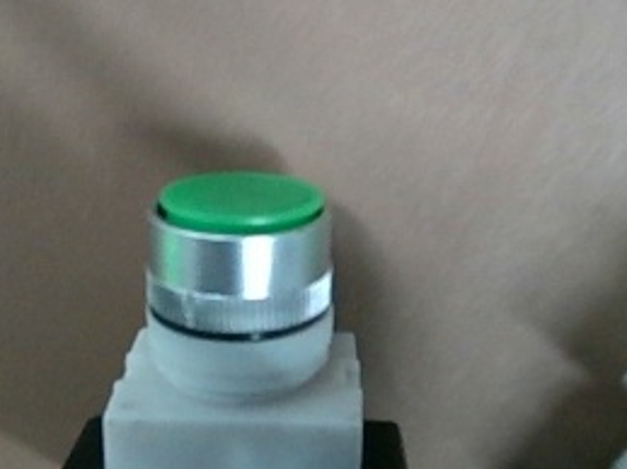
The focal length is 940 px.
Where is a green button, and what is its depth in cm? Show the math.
Location: (221, 201)
Edges: (158, 203), (323, 203)
Size in pixels = 323 - 158 = 165 px
Real size: about 2.3 cm
Depth = focal length * real size / size in pixels = 940 * 2.3 / 165 = 13.1 cm
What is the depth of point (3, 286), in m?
0.161
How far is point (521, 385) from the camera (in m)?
0.165
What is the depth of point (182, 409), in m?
0.132
